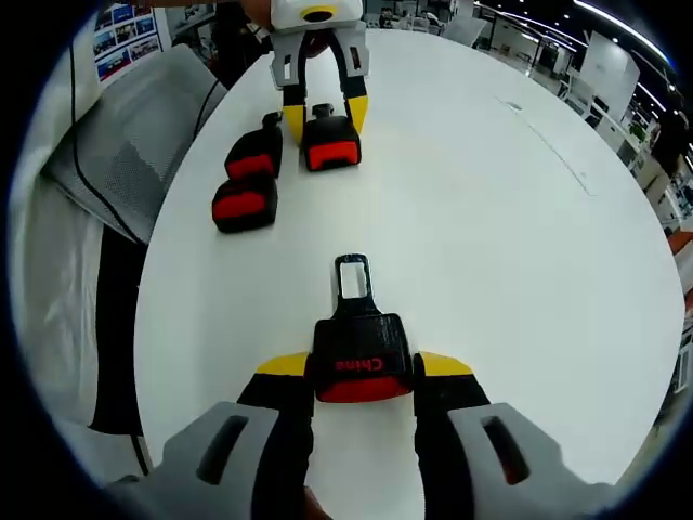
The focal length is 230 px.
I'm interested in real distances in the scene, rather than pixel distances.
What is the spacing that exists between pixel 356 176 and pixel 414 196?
5.8 centimetres

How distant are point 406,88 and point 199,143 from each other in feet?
1.147

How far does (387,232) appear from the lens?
17.8cm

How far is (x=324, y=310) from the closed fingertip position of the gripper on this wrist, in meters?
0.043

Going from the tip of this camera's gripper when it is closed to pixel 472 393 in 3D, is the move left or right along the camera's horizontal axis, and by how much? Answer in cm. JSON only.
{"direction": "right", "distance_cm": 4.2}

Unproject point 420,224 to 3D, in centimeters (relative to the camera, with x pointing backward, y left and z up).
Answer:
(-18.2, -5.6, 3.0)

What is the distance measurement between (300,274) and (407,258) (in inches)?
3.11

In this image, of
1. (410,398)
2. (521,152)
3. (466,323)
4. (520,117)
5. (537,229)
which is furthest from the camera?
(520,117)

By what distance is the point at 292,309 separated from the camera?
14.8 centimetres

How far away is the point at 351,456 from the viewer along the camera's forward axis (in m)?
0.101

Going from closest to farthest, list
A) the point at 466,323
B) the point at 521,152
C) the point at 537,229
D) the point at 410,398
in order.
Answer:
1. the point at 410,398
2. the point at 466,323
3. the point at 537,229
4. the point at 521,152

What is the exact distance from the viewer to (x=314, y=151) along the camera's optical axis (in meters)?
0.187

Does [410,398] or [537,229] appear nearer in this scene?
[410,398]

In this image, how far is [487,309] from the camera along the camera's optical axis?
0.146 m

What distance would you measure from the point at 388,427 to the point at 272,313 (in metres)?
0.106

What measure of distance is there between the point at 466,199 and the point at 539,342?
5.85 inches

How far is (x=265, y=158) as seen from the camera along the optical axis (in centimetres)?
17.9

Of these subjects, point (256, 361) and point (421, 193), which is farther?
point (421, 193)

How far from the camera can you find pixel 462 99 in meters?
0.293

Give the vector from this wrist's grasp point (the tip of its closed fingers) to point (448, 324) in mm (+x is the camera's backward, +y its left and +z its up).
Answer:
(-17, -61, 19)

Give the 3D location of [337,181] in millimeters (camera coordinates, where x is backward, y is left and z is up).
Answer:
(-208, 14, 75)

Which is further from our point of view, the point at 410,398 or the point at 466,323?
the point at 466,323

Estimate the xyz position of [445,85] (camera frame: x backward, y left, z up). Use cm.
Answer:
(-31.6, -17.8, 33.7)

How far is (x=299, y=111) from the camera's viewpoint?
0.190 meters

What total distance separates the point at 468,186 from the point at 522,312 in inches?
5.34

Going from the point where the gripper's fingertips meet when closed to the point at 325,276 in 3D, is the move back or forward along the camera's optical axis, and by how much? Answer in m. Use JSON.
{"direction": "forward", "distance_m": 0.034}

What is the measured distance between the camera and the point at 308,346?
136 millimetres
